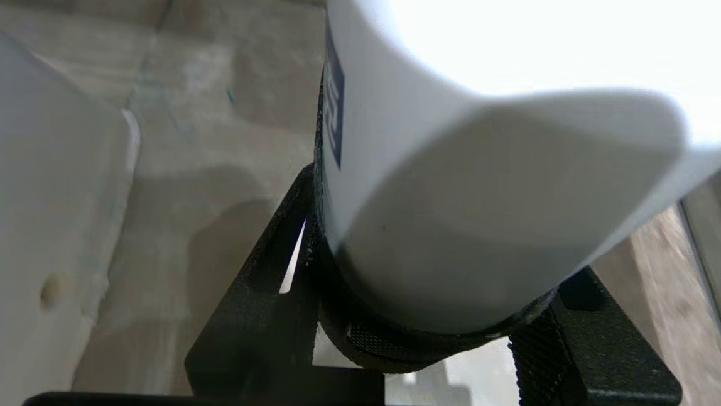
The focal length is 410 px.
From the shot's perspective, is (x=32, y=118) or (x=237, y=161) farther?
(x=237, y=161)

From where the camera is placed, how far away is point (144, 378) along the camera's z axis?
0.751 ft

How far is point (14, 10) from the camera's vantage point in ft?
1.036

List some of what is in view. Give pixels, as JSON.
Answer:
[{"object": "toilet brush", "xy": [472, 162]}]

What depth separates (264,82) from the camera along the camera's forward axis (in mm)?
327

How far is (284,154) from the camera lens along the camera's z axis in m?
0.303

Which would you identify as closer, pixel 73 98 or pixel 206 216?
pixel 73 98

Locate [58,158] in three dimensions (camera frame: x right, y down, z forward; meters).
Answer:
(-0.154, -0.023, 0.208)

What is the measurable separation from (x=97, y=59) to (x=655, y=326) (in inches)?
17.04

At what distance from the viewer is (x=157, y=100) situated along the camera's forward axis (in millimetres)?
305

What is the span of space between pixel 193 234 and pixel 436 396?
0.607ft

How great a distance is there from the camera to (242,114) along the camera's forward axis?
0.311m

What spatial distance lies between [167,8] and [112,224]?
0.197 m

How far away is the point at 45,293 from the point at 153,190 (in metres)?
0.091

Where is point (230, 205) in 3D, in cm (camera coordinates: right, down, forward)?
(-8.9, 0.2, 27.9)

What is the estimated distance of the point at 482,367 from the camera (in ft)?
0.831

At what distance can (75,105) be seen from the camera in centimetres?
22.0
